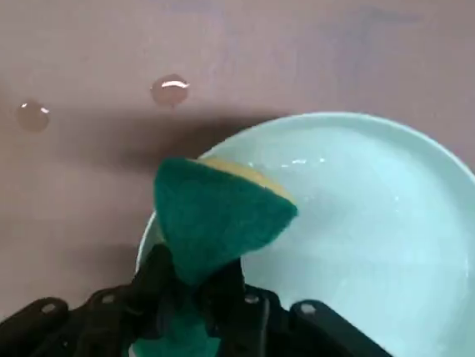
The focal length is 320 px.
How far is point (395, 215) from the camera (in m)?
0.170
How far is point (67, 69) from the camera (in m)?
0.163
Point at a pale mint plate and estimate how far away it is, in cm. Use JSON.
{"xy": [381, 243], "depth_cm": 17.3}
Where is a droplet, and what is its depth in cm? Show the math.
Position in the image: (32, 115)
Endpoints: (32, 100), (32, 132)
Span in the image = 132 - 100 = 32 px
Physical span ≈ 1.7 cm
Depth = focal length × physical span / span in the image = 320 × 1.7 / 32 = 17.0 cm
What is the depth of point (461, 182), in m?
0.152
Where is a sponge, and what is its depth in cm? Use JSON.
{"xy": [220, 210], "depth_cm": 12.7}
